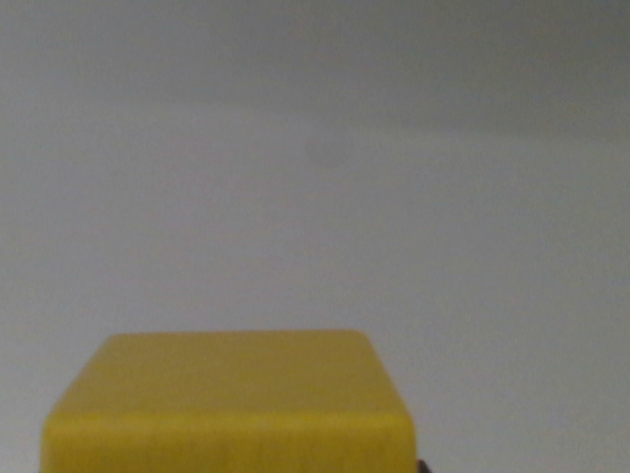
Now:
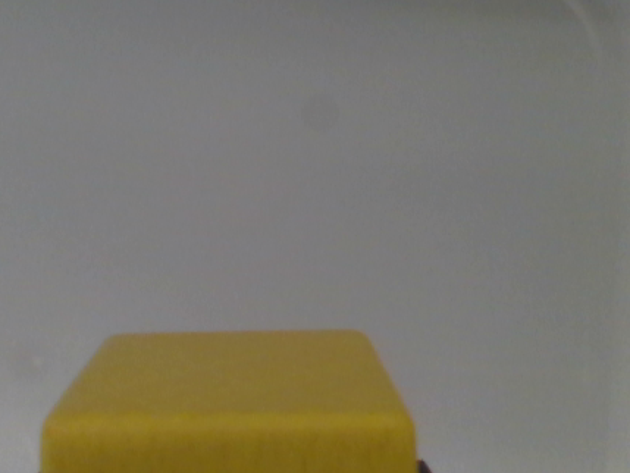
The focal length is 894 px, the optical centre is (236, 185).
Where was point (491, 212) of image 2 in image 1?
[546, 270]
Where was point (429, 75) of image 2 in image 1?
[469, 97]
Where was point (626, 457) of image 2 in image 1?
out of view
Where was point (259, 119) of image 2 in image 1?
[252, 151]
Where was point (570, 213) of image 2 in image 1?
out of view
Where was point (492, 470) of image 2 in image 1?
out of view
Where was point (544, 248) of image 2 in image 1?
[613, 317]
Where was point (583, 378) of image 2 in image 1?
out of view
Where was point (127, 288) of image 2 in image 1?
[85, 362]
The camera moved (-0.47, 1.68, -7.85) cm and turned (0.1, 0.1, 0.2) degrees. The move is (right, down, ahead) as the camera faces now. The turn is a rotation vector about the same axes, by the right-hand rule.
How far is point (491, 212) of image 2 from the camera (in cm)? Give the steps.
Same point in image 1: (546, 270)
Lens distortion: small
Corrected for the turn = (546, 270) rotated by (-0.1, -0.1, -0.2) degrees = (545, 270)
Shift in y = 270 - 212 = 58 px
Pixels from centre = 270 - 185 = 85 px
Depth = (focal length × move down - pixels from centre × move ahead) / shift = (894 × 1.68 - 85 × (-7.85)) / 58 = (1501.92 - (-667.25)) / 58 = 2169.17 / 58 = 37.4 cm
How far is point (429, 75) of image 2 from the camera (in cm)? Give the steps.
Same point in image 1: (469, 97)
Lens distortion: small
Corrected for the turn = (469, 97) rotated by (-0.1, -0.1, -0.2) degrees = (467, 98)
Shift in x = 467 - 429 = 38 px
Pixels from centre = 467 - 236 = 231 px
Depth = (focal length × move right - pixels from centre × move ahead) / shift = (894 × (-0.47) - 231 × (-7.85)) / 38 = (-420.18 - (-1813.35)) / 38 = 1393.17 / 38 = 36.7 cm
